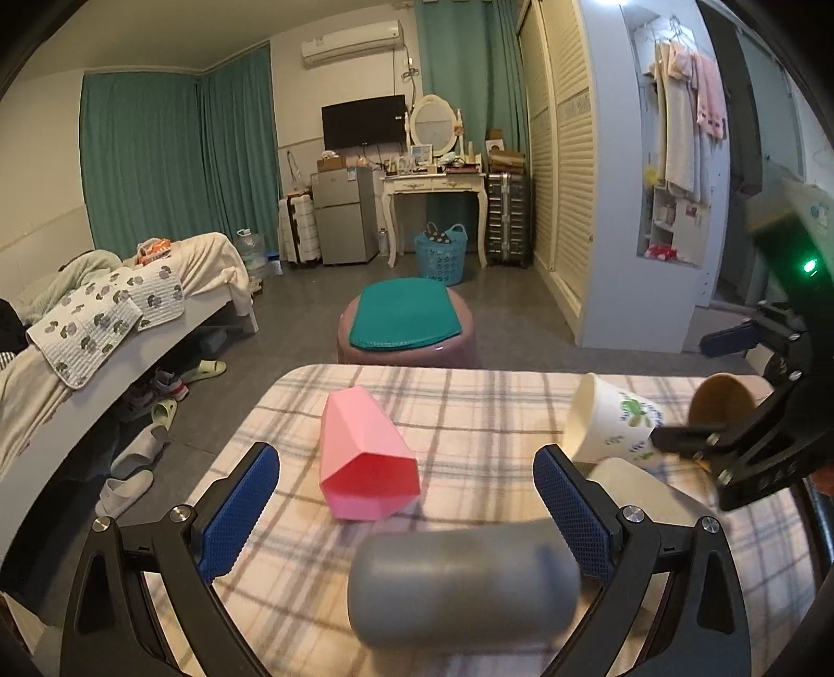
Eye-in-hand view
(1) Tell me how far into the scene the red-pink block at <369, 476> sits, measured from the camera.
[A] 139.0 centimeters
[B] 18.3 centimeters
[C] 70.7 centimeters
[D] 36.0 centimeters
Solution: [B]
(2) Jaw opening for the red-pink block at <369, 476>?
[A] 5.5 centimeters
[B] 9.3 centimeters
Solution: [A]
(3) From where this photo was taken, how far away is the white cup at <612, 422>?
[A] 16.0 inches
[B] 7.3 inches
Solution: [B]
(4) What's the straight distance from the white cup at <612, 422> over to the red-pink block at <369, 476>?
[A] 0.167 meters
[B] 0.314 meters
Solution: [A]
